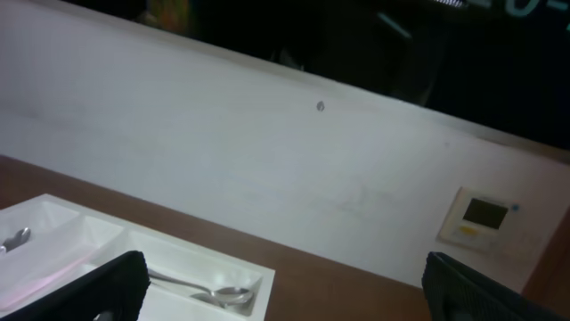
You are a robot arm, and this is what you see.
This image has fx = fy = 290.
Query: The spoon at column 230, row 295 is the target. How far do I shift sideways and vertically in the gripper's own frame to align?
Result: left 8.4 cm, down 31.4 cm
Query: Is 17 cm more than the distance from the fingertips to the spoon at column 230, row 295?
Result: no
